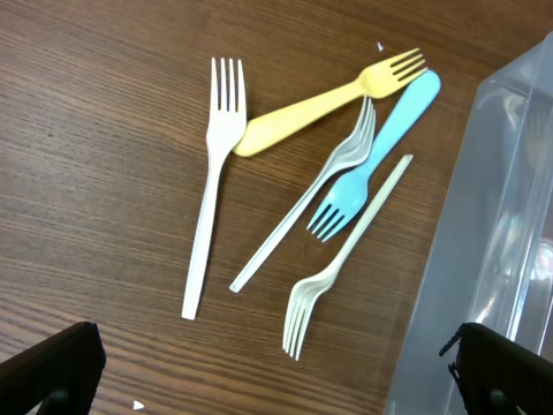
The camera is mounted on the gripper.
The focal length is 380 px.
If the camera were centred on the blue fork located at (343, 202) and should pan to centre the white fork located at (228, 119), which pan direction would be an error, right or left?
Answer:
right
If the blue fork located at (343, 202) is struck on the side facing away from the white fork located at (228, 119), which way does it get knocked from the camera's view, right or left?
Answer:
left
